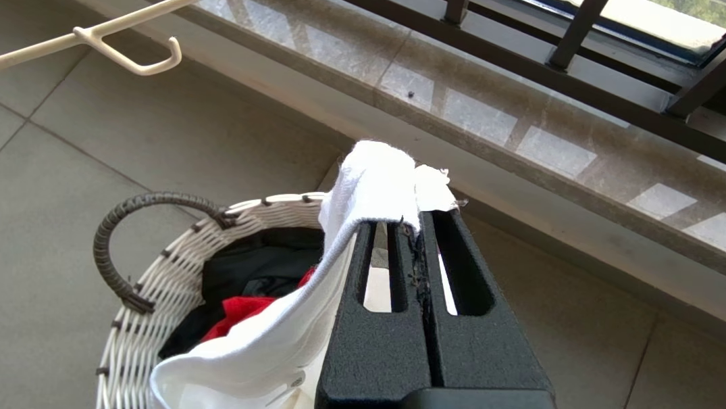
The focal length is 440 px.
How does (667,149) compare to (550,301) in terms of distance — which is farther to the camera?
(550,301)

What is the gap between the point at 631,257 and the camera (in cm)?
59.2

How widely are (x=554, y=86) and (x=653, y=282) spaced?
0.35 meters

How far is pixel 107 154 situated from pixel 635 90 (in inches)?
33.07

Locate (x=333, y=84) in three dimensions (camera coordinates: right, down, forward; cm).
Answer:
(-3.6, -15.1, 55.2)

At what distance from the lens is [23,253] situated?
776 millimetres

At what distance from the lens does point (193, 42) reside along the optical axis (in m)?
0.70

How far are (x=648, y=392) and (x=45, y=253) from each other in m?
1.01

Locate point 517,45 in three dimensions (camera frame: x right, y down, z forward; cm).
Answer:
(16.8, -17.3, 47.1)

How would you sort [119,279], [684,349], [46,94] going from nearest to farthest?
[119,279]
[684,349]
[46,94]

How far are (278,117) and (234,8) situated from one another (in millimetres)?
251

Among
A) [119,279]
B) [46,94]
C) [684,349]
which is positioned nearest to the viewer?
[119,279]

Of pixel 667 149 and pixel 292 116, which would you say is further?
pixel 292 116

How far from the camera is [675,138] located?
0.45m

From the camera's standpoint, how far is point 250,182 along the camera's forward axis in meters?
0.77

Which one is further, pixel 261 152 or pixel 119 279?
pixel 261 152

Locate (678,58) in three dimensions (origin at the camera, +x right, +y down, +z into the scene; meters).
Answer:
(0.342, -0.158, 0.464)

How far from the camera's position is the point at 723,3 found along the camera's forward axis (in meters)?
0.41

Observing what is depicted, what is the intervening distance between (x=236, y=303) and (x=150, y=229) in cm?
42.7

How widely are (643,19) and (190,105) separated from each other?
719 millimetres

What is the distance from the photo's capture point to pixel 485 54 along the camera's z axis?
0.49 meters

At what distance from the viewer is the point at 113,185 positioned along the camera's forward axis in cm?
79.5

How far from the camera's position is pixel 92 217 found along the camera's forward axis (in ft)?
2.57
